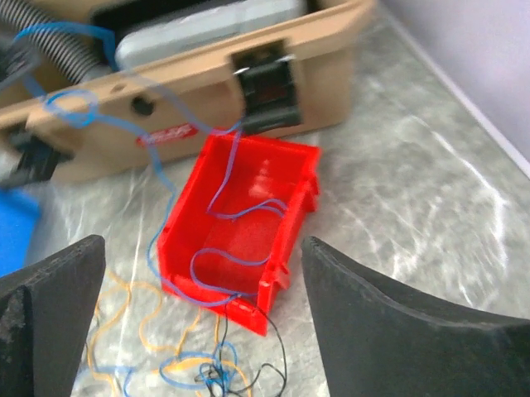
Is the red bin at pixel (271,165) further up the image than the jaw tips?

yes

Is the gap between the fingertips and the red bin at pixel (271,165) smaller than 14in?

yes

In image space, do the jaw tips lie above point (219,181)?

no

